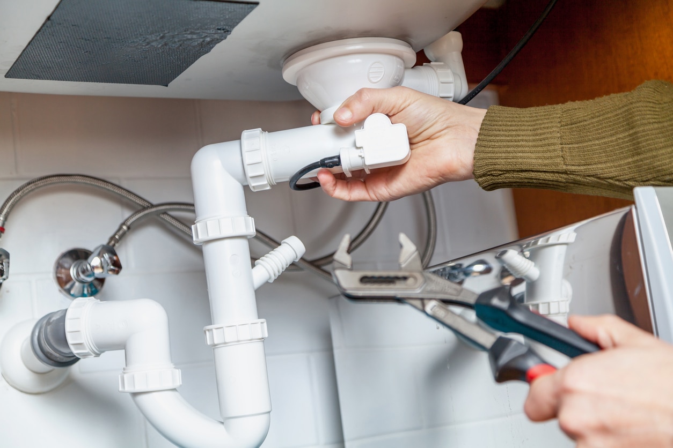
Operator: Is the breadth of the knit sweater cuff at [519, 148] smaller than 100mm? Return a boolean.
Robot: true
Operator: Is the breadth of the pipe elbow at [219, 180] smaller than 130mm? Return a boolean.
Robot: true
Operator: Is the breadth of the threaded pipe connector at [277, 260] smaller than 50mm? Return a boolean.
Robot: true
